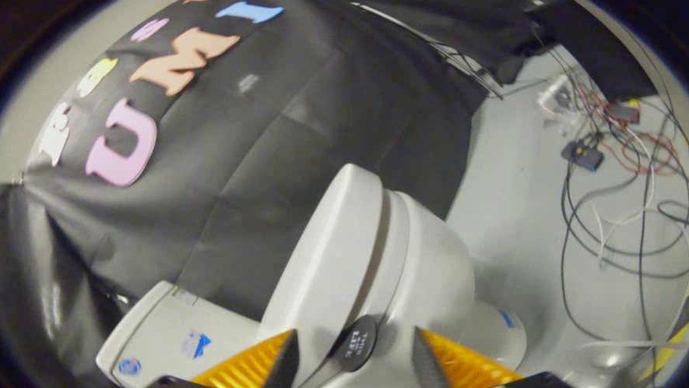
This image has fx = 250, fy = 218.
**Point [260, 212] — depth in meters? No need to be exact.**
Roughly 0.73 m from the viewpoint.

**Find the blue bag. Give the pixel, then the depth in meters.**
The camera can't see the blue bag from here.

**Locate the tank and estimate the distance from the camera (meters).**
[166, 335], 0.33 m

